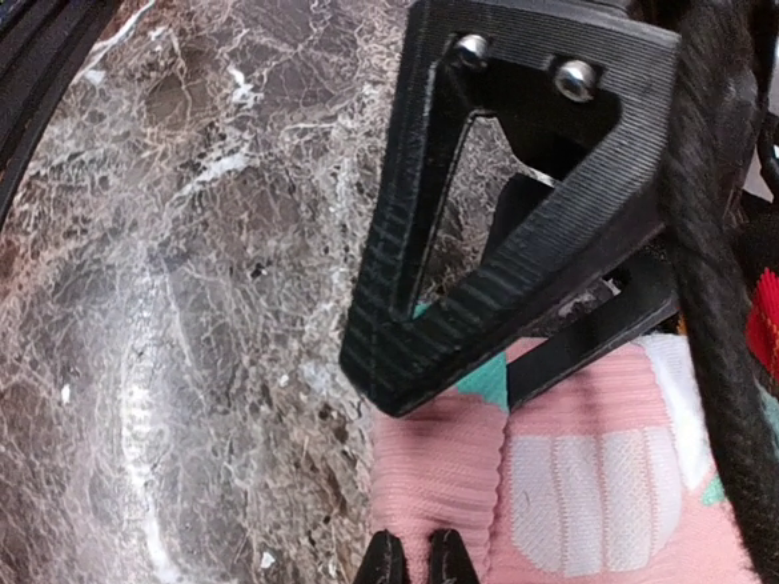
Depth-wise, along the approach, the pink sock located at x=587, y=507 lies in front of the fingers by 19 mm.
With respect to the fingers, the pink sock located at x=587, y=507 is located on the right.
